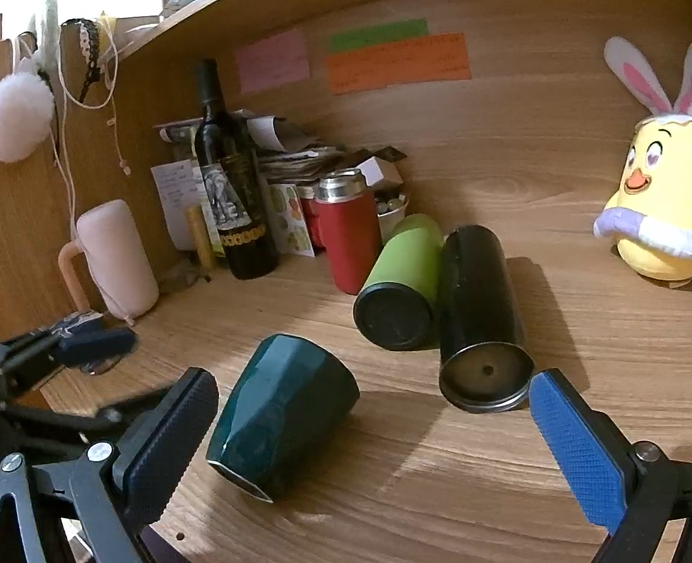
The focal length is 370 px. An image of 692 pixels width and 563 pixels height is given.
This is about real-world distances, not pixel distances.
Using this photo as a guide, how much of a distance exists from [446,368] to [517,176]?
0.339m

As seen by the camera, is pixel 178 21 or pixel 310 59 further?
pixel 310 59

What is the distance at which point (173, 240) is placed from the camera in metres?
0.586

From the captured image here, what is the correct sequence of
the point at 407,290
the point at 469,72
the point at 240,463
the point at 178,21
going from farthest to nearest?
the point at 469,72
the point at 178,21
the point at 407,290
the point at 240,463

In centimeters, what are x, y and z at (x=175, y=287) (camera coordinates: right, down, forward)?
(-26.1, 1.1, 52.0)

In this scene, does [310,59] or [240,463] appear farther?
[310,59]

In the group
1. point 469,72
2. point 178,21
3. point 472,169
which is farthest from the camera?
point 472,169

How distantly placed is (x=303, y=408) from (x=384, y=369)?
0.353 feet

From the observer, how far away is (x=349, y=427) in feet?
0.803

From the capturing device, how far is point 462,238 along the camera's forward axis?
0.340 meters

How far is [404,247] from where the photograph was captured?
34.1 cm

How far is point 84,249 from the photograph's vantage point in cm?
39.1

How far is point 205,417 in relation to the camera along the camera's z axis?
10.0 centimetres

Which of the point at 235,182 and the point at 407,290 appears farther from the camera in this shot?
the point at 235,182

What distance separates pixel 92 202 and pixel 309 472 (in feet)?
1.561

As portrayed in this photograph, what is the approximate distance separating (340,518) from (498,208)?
436mm

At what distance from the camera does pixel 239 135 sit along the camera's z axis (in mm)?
428

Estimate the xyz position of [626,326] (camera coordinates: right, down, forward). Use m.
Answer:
(0.248, 0.043, 0.257)

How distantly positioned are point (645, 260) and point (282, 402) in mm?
345

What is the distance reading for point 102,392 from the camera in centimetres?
32.1

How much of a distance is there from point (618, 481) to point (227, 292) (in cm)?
47.6

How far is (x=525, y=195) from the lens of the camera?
44.8cm

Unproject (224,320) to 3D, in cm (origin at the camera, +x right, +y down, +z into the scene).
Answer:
(-14.2, 4.5, 41.3)
